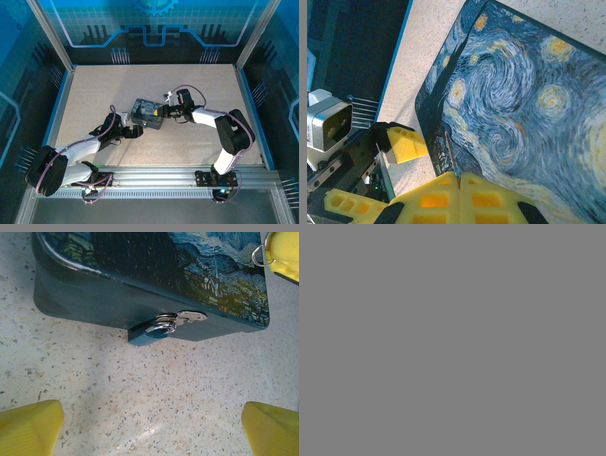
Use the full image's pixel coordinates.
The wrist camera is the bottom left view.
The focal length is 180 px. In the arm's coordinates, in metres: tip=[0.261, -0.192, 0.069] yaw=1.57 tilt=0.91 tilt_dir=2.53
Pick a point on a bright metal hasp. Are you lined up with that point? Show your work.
Bright metal hasp: pixel (190, 316)
Where the gripper would land, going straight down: (107, 402)
Offset right in the image ≈ 0.025 m
Offset up in the image ≈ 0.055 m
Image right, in the arm's axes = (cos(yaw), sin(yaw)) = (cos(1.57), sin(1.57)) = (0.001, 1.000)
Image up, in the arm's axes = (-sin(yaw), cos(yaw)) = (-1.000, 0.001)
Move = offset right · image right + offset up · image up = 0.025 · (0.001, 1.000) + 0.055 · (-1.000, 0.001) = (-0.055, 0.025) m
Target = tip + move = (0.261, -0.192) + (-0.055, 0.025) = (0.206, -0.167) m
Distance to move = √((-0.055)² + 0.025²) = 0.060 m
Lined up (within 0.02 m)? 0.060 ≥ 0.02, so no
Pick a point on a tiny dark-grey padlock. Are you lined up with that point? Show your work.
Tiny dark-grey padlock: pixel (146, 335)
Where the gripper would land, going straight down: (107, 402)
Offset right in the image ≈ 0.017 m
Offset up in the image ≈ 0.050 m
Image right, in the arm's axes = (cos(yaw), sin(yaw)) = (cos(1.57), sin(1.57)) = (0.001, 1.000)
Image up, in the arm's axes = (-sin(yaw), cos(yaw)) = (-1.000, 0.001)
Move = offset right · image right + offset up · image up = 0.017 · (0.001, 1.000) + 0.050 · (-1.000, 0.001) = (-0.050, 0.017) m
Target = tip + move = (0.261, -0.192) + (-0.050, 0.017) = (0.211, -0.175) m
Distance to move = √((-0.050)² + 0.017²) = 0.053 m
Lined up (within 0.02 m)? 0.053 ≥ 0.02, so no
